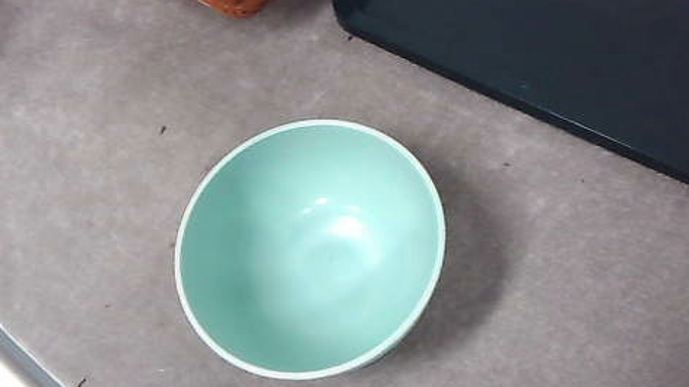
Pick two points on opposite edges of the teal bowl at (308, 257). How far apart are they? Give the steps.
Physical size ≈ 12.3 cm
Opposite edges: (175, 249), (443, 249)
Apparent size = 443 - 175 = 268 px
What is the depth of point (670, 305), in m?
0.28
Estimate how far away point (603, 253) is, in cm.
29.5
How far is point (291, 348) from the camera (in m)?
0.31
